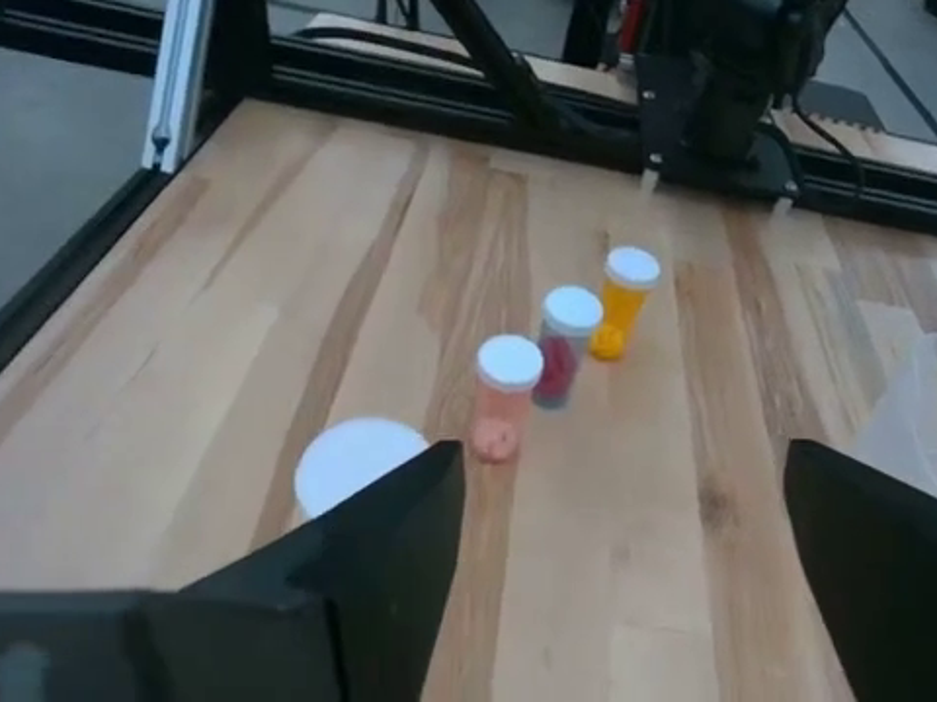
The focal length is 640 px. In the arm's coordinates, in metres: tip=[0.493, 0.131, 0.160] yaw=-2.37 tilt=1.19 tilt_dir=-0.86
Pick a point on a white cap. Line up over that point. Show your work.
White cap: at (508, 359)
Where the gripper would land: below the image
Error right in the image ≈ -0.011 m
Error up in the image ≈ 0.117 m
Image right, in the arm's axes = (cos(yaw), sin(yaw)) = (cos(-2.37), sin(-2.37)) = (-0.717, -0.697)
Image up, in the arm's axes = (-sin(yaw), cos(yaw)) = (0.697, -0.717)
Move = error right × image right + error up × image up = -0.011 × (-0.717, -0.697) + 0.117 × (0.697, -0.717) = (0.089, -0.076) m
Target = tip + move = (0.493, 0.131) + (0.089, -0.076) = (0.582, 0.055) m
Length of the move = √(0.089² + (-0.076)²) = 0.117 m
Already lined up (within 0.02 m)? 0.117 ≥ 0.02, so no
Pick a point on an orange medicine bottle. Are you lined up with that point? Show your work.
Orange medicine bottle: at (633, 272)
Where the gripper would land: below the image
Error right in the image ≈ 0.047 m
Error up in the image ≈ 0.187 m
Image right, in the arm's axes = (cos(yaw), sin(yaw)) = (cos(-2.37), sin(-2.37)) = (-0.717, -0.697)
Image up, in the arm's axes = (-sin(yaw), cos(yaw)) = (0.697, -0.717)
Move = error right × image right + error up × image up = 0.047 × (-0.717, -0.697) + 0.187 × (0.697, -0.717) = (0.097, -0.167) m
Target = tip + move = (0.493, 0.131) + (0.097, -0.167) = (0.590, -0.036) m
Length of the move = √(0.097² + (-0.167)²) = 0.193 m
Lined up (within 0.02 m)? 0.193 ≥ 0.02, so no
